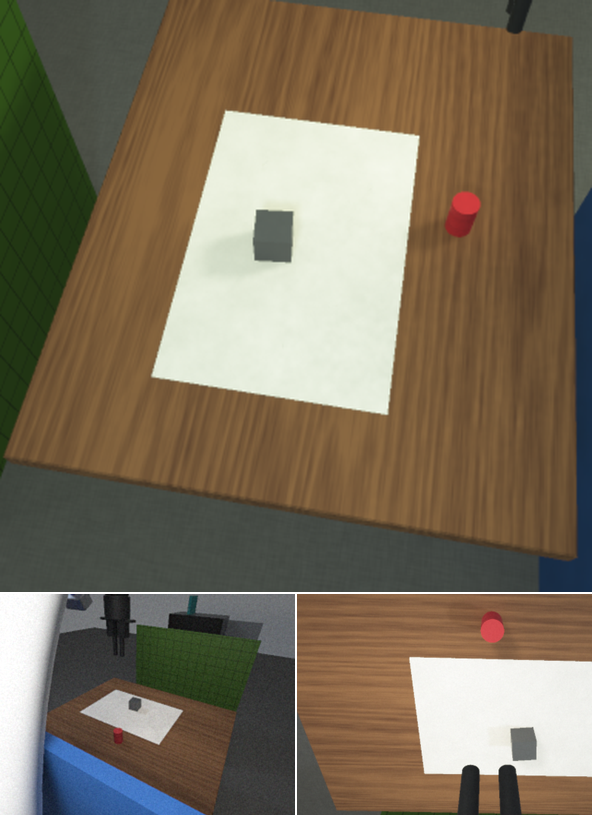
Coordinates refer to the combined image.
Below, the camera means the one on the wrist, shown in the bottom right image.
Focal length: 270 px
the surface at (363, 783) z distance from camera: 0.639 m
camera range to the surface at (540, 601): 0.394 m
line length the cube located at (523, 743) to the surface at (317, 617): 0.387 m
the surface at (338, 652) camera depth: 0.484 m
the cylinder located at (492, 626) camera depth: 0.376 m
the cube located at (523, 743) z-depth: 0.474 m
